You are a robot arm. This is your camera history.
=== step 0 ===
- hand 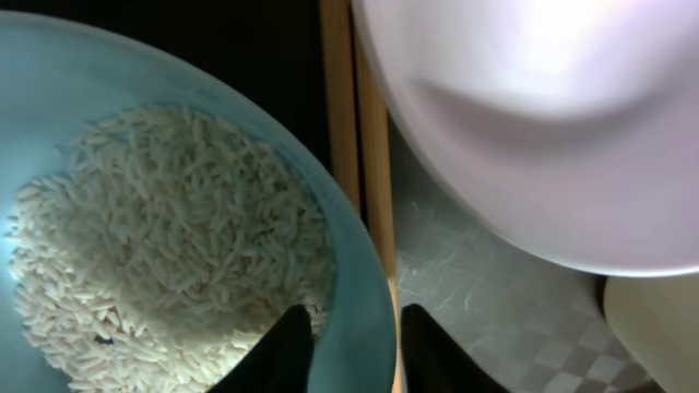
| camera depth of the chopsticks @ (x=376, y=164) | 10.2 centimetres. |
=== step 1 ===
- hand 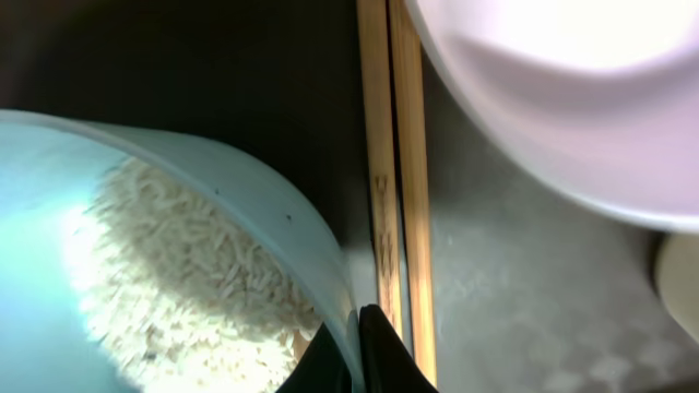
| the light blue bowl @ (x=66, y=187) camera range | 10.1 centimetres. |
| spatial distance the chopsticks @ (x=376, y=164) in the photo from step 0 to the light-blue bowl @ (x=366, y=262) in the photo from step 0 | 2.8 centimetres. |
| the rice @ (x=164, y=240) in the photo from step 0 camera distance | 10.3 centimetres. |
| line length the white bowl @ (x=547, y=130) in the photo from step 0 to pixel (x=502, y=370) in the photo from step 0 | 9.1 centimetres. |
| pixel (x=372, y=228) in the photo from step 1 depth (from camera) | 11.3 centimetres. |
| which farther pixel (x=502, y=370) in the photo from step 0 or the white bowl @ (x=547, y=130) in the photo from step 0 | Pixel (x=502, y=370) in the photo from step 0. |
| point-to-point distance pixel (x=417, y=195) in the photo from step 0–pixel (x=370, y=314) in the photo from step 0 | 3.8 centimetres. |
